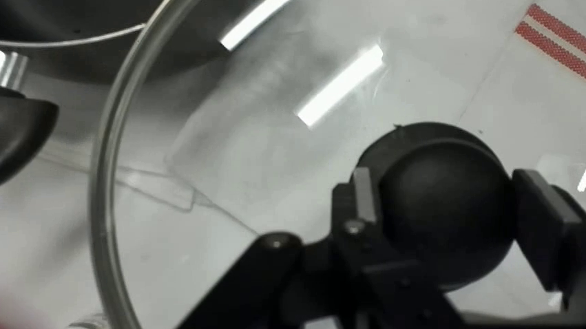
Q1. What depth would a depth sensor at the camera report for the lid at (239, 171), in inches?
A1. 13.1

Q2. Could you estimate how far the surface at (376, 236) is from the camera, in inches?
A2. 4.8

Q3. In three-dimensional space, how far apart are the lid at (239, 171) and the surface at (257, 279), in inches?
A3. 9.0

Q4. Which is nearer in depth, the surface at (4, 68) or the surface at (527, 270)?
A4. surface at (4, 68)

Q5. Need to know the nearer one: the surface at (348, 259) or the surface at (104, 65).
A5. surface at (348, 259)

